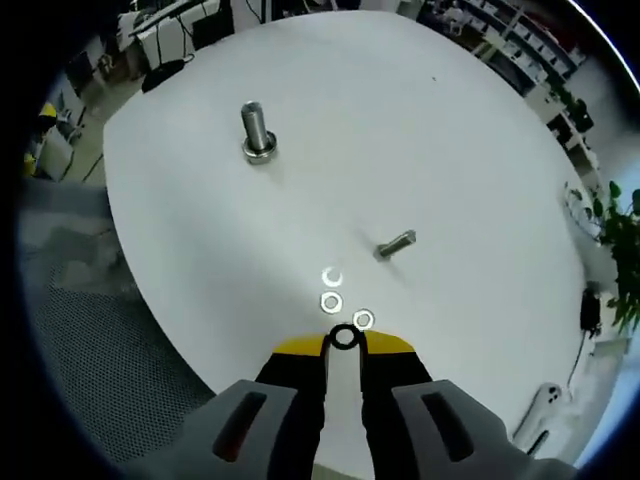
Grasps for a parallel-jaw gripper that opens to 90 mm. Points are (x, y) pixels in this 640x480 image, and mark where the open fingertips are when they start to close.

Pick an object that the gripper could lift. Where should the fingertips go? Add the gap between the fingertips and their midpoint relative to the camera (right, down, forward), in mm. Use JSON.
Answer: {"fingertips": [[238, 152], [272, 111]], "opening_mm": 60, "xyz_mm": [-77, -104, 172]}

